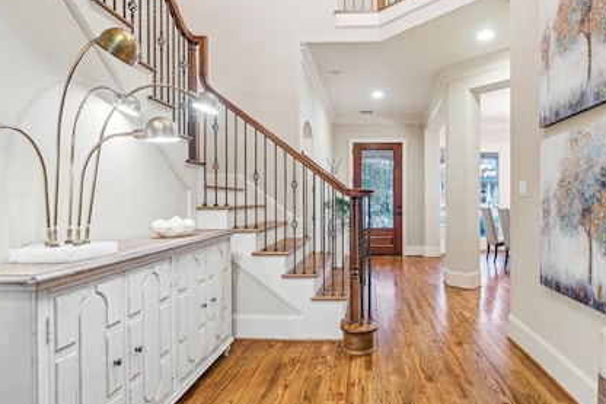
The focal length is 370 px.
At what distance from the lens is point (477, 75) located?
14.4 ft

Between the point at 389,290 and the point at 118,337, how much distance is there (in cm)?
349

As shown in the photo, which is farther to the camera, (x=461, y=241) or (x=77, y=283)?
(x=461, y=241)

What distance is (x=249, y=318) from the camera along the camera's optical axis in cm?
316

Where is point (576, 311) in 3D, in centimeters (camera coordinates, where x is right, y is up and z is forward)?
(157, -63, 192)

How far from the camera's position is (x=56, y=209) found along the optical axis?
1726 millimetres

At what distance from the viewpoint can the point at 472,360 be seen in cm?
249

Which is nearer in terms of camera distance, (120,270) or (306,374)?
(120,270)

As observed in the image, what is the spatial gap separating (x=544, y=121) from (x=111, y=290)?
2.55 metres

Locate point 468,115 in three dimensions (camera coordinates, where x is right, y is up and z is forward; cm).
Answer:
(219, 113, 459)

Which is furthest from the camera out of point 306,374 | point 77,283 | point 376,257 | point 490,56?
point 376,257

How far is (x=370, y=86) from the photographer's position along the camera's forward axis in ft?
18.3

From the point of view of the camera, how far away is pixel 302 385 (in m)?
2.32

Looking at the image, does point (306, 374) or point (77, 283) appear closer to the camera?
point (77, 283)

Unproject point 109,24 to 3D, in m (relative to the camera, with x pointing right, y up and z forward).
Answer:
(-1.08, 1.03, 2.34)

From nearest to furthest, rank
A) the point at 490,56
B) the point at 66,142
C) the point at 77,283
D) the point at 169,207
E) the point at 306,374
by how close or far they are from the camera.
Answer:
1. the point at 77,283
2. the point at 66,142
3. the point at 306,374
4. the point at 169,207
5. the point at 490,56

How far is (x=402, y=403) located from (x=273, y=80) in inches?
145

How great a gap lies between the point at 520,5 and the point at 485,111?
15.8 feet

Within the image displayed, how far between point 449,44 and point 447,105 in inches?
39.2

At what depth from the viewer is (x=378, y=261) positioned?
6.79 meters

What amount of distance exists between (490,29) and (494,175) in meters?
5.08

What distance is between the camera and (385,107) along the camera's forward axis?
6.65 m

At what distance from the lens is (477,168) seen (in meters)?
4.68
